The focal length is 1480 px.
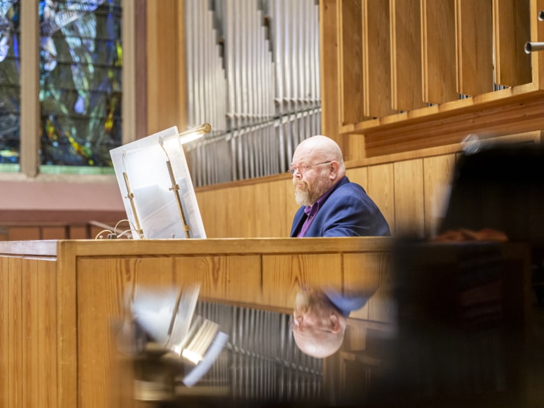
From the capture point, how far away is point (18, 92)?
47.8ft

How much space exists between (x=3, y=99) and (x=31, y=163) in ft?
2.26

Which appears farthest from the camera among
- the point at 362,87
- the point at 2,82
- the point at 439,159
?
the point at 2,82

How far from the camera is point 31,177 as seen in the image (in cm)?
1443

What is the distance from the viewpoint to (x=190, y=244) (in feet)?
11.8

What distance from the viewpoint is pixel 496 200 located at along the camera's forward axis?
3.80 feet

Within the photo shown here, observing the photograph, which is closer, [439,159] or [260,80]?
[439,159]

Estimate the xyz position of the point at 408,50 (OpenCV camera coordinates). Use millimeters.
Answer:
(727, -812, 7862)

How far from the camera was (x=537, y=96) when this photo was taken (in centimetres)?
632

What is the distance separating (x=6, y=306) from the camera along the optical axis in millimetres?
4697

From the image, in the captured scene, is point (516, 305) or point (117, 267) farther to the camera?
point (117, 267)

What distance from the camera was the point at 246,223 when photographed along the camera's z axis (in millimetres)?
11085

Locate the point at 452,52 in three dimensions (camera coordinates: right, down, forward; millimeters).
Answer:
(903, -760, 7425)

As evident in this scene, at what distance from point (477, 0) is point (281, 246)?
347 cm

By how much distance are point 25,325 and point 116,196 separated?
1060cm

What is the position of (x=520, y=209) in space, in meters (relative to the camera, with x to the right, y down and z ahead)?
(0.19, 0.00, 1.16)

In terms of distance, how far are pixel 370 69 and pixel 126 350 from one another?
7.30 m

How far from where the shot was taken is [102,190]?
14651mm

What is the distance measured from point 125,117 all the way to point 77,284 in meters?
12.0

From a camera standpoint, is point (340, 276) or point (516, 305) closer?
point (516, 305)

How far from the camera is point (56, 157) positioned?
14790 millimetres

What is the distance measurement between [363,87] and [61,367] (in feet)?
17.3

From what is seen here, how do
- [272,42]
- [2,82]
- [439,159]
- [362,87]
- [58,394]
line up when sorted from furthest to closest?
[2,82], [272,42], [362,87], [439,159], [58,394]
